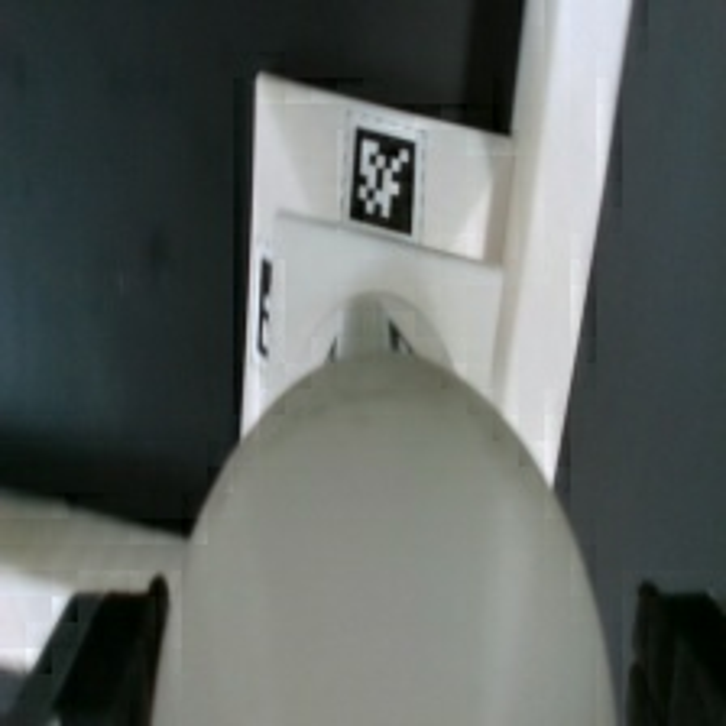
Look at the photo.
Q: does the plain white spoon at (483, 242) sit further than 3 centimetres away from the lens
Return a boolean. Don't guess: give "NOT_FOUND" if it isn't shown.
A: NOT_FOUND
Q: What distance is the spot at pixel (89, 76) from the camera at?
A: 17.0 centimetres
Q: Can you see the bulb? Return a boolean.
A: true
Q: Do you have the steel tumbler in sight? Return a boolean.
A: false
Q: What's the camera depth reading for the spot at pixel (72, 549)?
A: 18.8 centimetres
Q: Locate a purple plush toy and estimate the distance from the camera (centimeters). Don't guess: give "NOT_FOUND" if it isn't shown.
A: NOT_FOUND
